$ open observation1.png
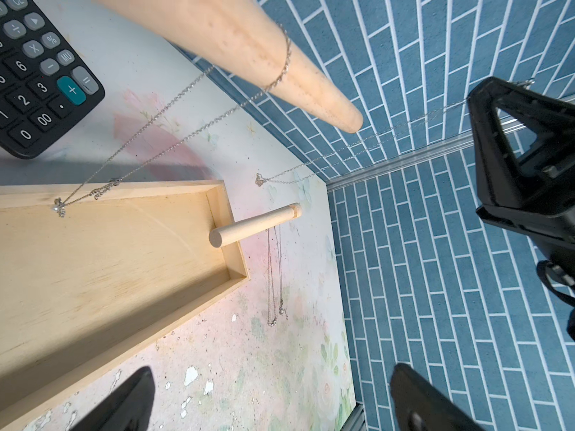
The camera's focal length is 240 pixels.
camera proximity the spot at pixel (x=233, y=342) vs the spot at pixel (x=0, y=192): spot at pixel (x=0, y=192)
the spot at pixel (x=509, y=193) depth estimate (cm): 17.1
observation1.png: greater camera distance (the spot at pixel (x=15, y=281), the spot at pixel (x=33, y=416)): spot at pixel (x=15, y=281)
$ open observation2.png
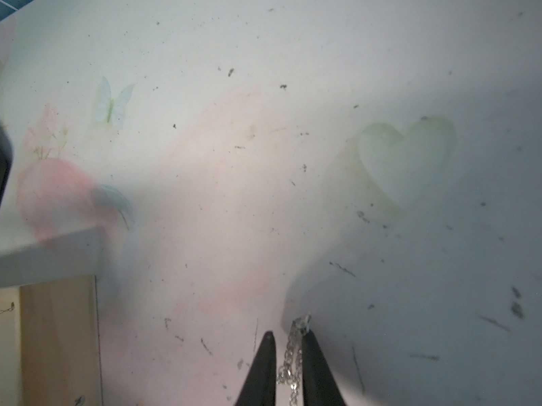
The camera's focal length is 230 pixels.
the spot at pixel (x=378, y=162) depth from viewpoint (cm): 9.0
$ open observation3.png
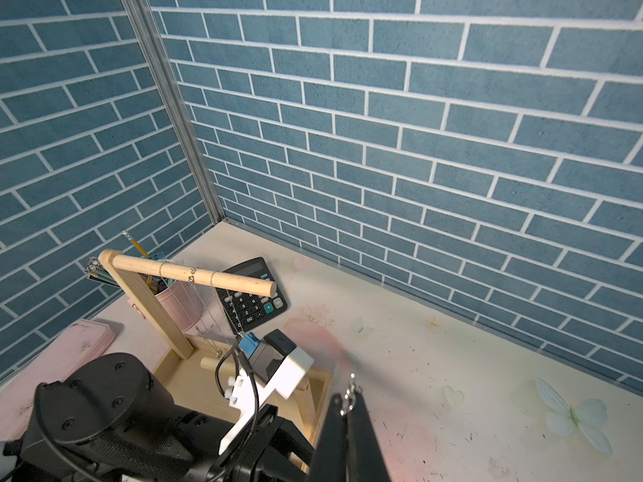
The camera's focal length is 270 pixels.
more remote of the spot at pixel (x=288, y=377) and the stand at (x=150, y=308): stand at (x=150, y=308)
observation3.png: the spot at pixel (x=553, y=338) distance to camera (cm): 48.8
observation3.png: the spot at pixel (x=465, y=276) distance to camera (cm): 52.2
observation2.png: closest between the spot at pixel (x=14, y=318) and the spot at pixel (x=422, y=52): spot at pixel (x=422, y=52)
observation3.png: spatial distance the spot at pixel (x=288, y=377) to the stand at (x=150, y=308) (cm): 32.2
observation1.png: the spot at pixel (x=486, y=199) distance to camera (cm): 19.6
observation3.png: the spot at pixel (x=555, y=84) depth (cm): 30.5
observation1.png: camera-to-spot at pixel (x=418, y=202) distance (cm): 81.1
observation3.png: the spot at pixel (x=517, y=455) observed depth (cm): 38.7
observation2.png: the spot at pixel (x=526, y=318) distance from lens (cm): 6.7
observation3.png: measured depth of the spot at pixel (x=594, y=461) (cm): 37.2
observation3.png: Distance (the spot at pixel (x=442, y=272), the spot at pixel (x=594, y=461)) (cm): 34.6
